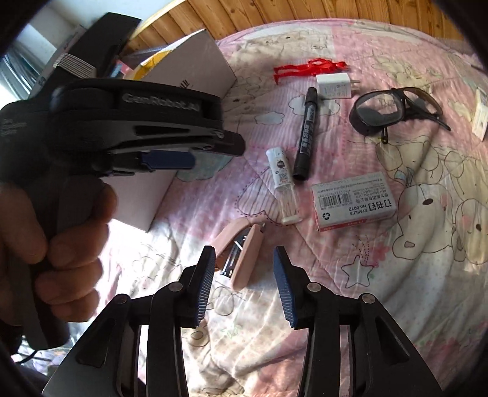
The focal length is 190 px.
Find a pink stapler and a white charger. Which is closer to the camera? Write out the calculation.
Pink stapler: pixel (238, 243), depth: about 15.5 cm
White charger: pixel (334, 86), depth: about 17.7 cm
Compare the depths: 15.5 < 17.7
Closer to the camera: pink stapler
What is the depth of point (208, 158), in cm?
23.8
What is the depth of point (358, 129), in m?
0.162
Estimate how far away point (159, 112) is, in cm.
6.5
